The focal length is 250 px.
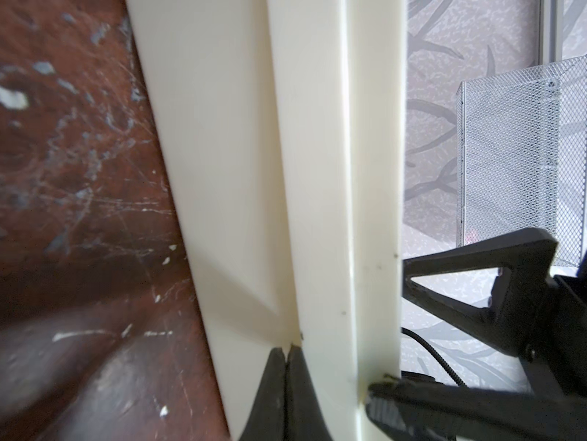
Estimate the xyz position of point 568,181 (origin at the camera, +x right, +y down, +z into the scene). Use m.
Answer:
(0.554, -0.074, 0.515)

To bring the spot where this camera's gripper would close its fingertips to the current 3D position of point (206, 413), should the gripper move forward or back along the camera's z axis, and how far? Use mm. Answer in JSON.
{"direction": "forward", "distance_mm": 30}

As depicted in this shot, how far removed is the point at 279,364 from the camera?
8.3 centimetres

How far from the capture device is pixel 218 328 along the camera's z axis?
0.12 m

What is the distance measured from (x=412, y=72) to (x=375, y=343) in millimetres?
718

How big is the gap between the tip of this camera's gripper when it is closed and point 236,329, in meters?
0.03

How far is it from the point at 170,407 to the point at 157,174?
0.308ft

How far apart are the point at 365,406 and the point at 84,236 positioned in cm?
11.9

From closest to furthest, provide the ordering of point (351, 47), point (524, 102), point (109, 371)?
point (351, 47) → point (109, 371) → point (524, 102)

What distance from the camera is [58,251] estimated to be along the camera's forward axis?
0.232 ft

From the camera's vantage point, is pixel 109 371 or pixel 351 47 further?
pixel 109 371

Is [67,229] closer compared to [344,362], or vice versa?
[67,229]

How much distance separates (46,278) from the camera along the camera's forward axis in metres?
0.07

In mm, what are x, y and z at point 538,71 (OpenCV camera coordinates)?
(479, -272, 497)

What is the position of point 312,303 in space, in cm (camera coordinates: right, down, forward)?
(0.7, 2.9, 9.1)

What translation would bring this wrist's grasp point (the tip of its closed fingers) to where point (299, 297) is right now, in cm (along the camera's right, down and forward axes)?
(0.5, -2.3, -0.3)

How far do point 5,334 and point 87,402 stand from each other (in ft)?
0.11

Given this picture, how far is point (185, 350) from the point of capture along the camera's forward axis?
0.371ft

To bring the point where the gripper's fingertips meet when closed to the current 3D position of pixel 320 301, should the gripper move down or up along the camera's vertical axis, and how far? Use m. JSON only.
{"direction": "up", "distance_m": 0.022}

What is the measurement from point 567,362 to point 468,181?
1.829ft

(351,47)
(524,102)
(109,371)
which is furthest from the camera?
(524,102)

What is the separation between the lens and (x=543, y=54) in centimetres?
52.0

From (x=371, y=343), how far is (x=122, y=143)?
0.376 feet

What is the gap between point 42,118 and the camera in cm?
6.7

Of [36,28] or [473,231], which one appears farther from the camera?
[473,231]

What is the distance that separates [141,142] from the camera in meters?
0.09

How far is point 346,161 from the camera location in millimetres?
71
